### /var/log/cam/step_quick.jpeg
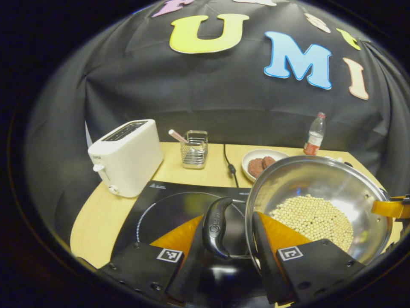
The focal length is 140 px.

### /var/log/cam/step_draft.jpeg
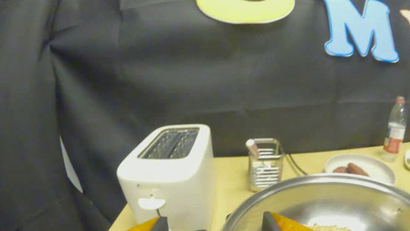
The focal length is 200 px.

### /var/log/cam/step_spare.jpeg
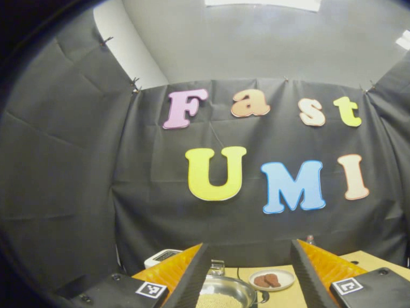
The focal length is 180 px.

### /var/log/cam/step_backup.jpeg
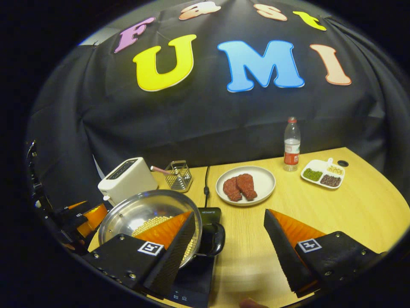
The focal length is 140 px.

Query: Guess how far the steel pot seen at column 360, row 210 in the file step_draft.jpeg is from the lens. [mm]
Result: The camera is separated from the steel pot seen at column 360, row 210 in the file step_draft.jpeg by 190 mm.
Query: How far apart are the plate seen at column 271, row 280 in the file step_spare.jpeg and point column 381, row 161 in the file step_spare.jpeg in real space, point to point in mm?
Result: A straight line from the plate seen at column 271, row 280 in the file step_spare.jpeg to point column 381, row 161 in the file step_spare.jpeg would be 1043 mm long.
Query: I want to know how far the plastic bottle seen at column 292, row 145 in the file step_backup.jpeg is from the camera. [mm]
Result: From where the picture was taken, the plastic bottle seen at column 292, row 145 in the file step_backup.jpeg is about 411 mm away.
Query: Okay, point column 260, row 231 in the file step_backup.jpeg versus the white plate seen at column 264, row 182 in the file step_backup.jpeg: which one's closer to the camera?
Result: Of point column 260, row 231 in the file step_backup.jpeg and the white plate seen at column 264, row 182 in the file step_backup.jpeg, the camera is closer to point column 260, row 231 in the file step_backup.jpeg.
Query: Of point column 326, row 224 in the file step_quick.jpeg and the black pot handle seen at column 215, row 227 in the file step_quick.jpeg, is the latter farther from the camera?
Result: No
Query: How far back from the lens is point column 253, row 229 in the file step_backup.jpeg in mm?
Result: Point column 253, row 229 in the file step_backup.jpeg has a depth from the camera of 284 mm.
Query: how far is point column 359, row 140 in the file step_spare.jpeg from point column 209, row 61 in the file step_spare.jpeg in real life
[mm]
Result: The distance of point column 209, row 61 in the file step_spare.jpeg from point column 359, row 140 in the file step_spare.jpeg is about 2128 mm.
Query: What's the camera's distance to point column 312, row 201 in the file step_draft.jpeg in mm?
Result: Point column 312, row 201 in the file step_draft.jpeg sits 225 mm from the camera.
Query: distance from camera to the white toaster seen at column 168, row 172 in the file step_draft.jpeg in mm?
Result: The white toaster seen at column 168, row 172 in the file step_draft.jpeg is at a depth of 254 mm.
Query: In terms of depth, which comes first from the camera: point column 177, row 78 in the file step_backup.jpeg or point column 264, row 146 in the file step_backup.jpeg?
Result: Depth-wise, of point column 177, row 78 in the file step_backup.jpeg and point column 264, row 146 in the file step_backup.jpeg, the nearer is point column 177, row 78 in the file step_backup.jpeg.
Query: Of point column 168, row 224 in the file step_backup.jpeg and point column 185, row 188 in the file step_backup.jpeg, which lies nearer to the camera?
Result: The nearer to the camera, of point column 168, row 224 in the file step_backup.jpeg and point column 185, row 188 in the file step_backup.jpeg, is point column 168, row 224 in the file step_backup.jpeg.
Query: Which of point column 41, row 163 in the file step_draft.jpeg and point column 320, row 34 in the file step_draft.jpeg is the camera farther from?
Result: For point column 41, row 163 in the file step_draft.jpeg versus point column 320, row 34 in the file step_draft.jpeg, the deeper object is point column 320, row 34 in the file step_draft.jpeg.
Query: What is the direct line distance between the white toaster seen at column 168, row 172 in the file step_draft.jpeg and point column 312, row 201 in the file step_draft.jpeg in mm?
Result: As the crow flies, the white toaster seen at column 168, row 172 in the file step_draft.jpeg to point column 312, row 201 in the file step_draft.jpeg is 206 mm.
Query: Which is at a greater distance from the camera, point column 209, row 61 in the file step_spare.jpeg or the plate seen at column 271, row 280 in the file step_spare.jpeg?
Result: When point column 209, row 61 in the file step_spare.jpeg and the plate seen at column 271, row 280 in the file step_spare.jpeg are compared by camera distance, the farther is point column 209, row 61 in the file step_spare.jpeg.
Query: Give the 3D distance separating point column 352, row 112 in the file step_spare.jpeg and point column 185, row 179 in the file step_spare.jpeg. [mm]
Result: The distance separating point column 352, row 112 in the file step_spare.jpeg and point column 185, row 179 in the file step_spare.jpeg is roughly 1263 mm.
